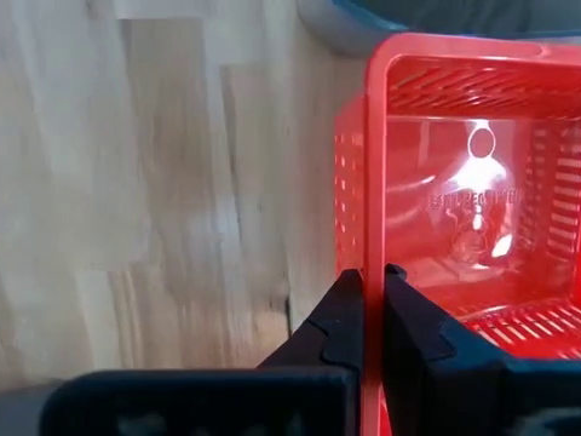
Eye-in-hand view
(1) What's the depth to the spot at [131, 158] (mm)? Format: JSON
Solution: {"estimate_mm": 206}
(2) How far is the spot at [511, 135] from me, looking through this camera (mm)? Format: JSON
Solution: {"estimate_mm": 196}
(3) Please tell me the depth of the spot at [72, 39] as seen from the camera. (in mm) Format: JSON
Solution: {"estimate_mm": 192}
(4) Depth estimate for the spot at [203, 32], please. (in mm) Format: JSON
Solution: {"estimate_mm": 193}
(5) I need to know which is nearer the camera, the spot at [370, 42] or the spot at [159, 321]. Format: JSON
Solution: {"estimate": "spot at [370, 42]"}
(6) What depth does the camera see the spot at [289, 294] at (mm)? Format: JSON
Solution: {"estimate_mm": 230}
(7) what's the real distance the spot at [370, 42] to the spot at [203, 32]
(in mm) Format: JSON
Solution: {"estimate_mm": 83}
